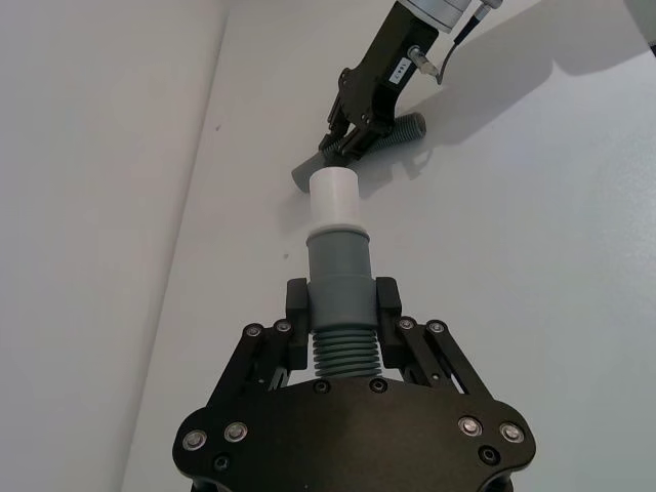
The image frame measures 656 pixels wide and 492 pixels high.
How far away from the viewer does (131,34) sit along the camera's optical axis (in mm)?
487

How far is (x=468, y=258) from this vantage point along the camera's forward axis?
0.292 meters

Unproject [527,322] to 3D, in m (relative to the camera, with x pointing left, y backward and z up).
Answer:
(-0.126, -0.253, -0.047)

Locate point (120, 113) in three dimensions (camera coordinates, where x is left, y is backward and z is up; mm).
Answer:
(238, -460, 155)

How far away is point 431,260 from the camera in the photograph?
304 millimetres

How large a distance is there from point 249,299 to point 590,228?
10.84 inches

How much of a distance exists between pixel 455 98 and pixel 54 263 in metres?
0.397

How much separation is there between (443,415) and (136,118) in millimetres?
499

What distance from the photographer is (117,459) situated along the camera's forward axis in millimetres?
388

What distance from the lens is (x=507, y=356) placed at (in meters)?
0.246

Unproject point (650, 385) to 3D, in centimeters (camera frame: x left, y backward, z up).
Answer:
(-17.1, -21.1, -7.3)

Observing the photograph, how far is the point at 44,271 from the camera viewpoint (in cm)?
35.6

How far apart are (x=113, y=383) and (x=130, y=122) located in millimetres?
294

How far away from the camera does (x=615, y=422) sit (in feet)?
0.682

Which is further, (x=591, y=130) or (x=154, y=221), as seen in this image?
(x=154, y=221)

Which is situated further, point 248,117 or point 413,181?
point 248,117

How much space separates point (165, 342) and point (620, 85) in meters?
0.443

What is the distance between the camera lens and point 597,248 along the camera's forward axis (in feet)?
0.845

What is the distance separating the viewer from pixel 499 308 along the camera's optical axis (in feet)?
0.867

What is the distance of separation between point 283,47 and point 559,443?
548 mm
